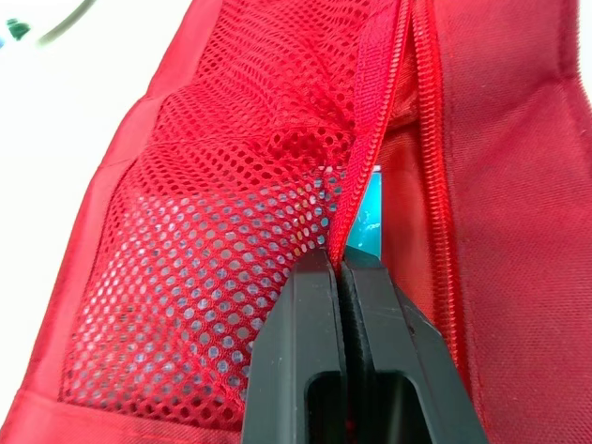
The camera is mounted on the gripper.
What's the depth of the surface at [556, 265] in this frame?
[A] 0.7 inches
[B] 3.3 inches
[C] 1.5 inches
B
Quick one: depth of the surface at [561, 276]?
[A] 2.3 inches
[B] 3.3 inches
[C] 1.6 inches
B
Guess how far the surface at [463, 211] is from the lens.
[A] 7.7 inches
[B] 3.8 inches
B
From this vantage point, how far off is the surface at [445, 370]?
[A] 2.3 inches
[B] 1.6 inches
A
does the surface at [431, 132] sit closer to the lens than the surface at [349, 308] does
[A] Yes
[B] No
B
